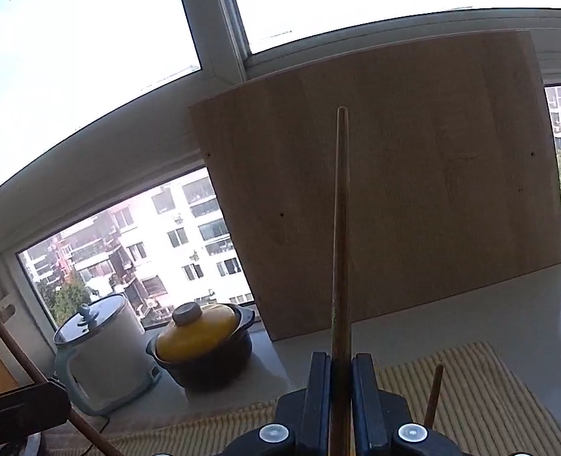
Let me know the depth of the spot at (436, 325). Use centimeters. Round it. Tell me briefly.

Measured from the camera, the spot at (436, 325) is 49 centimeters away.

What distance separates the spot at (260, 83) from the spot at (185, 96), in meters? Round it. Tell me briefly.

The 3D distance between the spot at (260, 83) and the spot at (185, 96) comes to 0.13 meters.

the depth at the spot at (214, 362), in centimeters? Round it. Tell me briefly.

The camera sees the spot at (214, 362) at a depth of 51 centimeters.

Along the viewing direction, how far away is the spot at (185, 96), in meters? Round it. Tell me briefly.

Along the camera's viewing axis, the spot at (185, 96) is 0.54 meters out.

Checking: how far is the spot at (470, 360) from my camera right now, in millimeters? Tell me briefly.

The distance from the camera to the spot at (470, 360) is 380 millimeters.

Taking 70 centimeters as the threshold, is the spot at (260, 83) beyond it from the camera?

no

